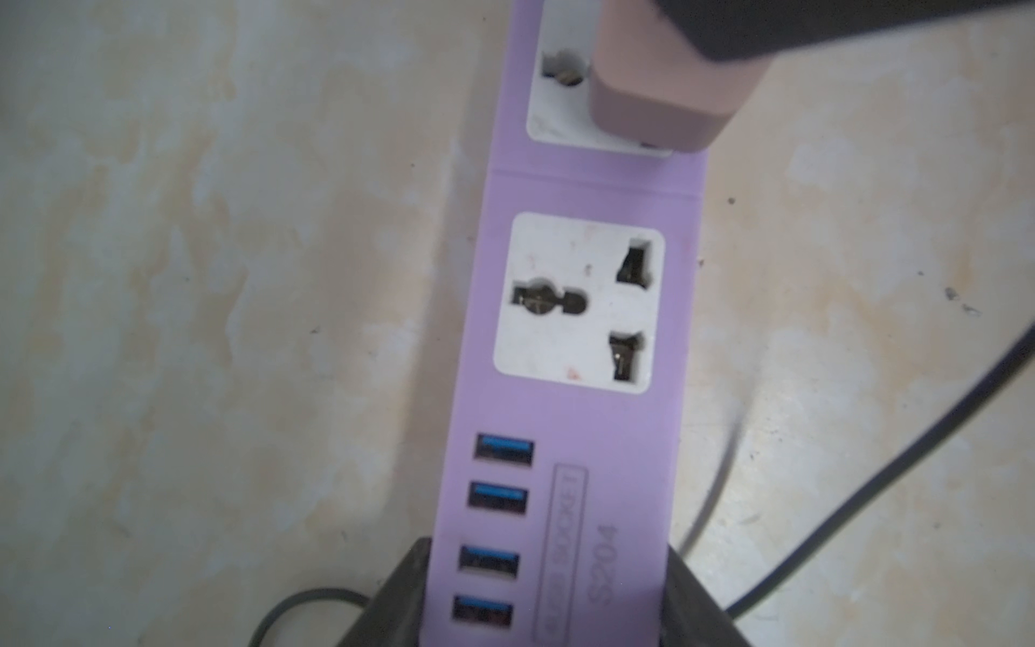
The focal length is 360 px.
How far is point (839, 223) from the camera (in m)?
0.100
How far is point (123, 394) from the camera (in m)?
0.099
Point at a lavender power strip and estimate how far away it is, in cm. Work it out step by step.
Pixel: (558, 477)
Opposite edges: (465, 321), (687, 344)
Apparent span = √((687 - 465)² + (344 - 321)²) = 223 px
Physical span ≈ 4.3 cm
Depth = focal length · physical span / apparent span = 360 · 4.3 / 223 = 6.9 cm
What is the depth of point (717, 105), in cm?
5.5
